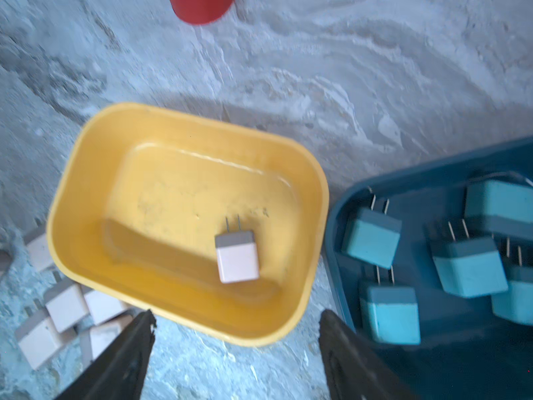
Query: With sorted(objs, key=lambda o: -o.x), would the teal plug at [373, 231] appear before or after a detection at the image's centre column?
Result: before
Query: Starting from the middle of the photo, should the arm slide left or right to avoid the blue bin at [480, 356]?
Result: left
